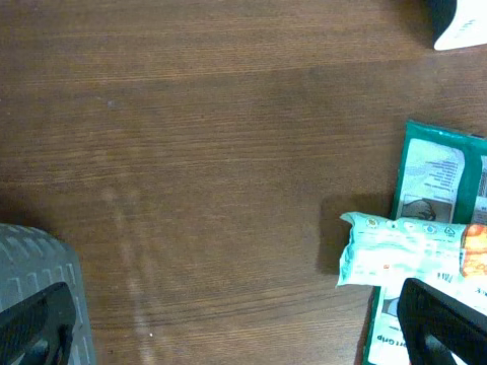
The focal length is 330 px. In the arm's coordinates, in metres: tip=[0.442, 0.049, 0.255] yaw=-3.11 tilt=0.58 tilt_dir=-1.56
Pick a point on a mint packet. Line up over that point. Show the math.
Mint packet: at (462, 172)
Spot straight below the gripper: (234, 244)
Error right in the picture ≈ 0.247 m
Error up in the picture ≈ 0.079 m
Picture right, in the arm's axes = (cos(yaw), sin(yaw)) = (cos(-3.11), sin(-3.11)) = (-1.000, -0.032)
Picture up, in the arm's axes = (-sin(yaw), cos(yaw)) = (0.032, -1.000)
Move = error right * picture right + error up * picture up = 0.247 * (-1.000, -0.032) + 0.079 * (0.032, -1.000) = (-0.244, -0.087) m
New position = tip + move = (0.442, 0.049) + (-0.244, -0.087) = (0.198, -0.038) m
Distance to move = sqrt((-0.244)^2 + (-0.087)^2) = 0.259 m
Already lined up (within 0.02 m)? 0.259 >= 0.02, so no
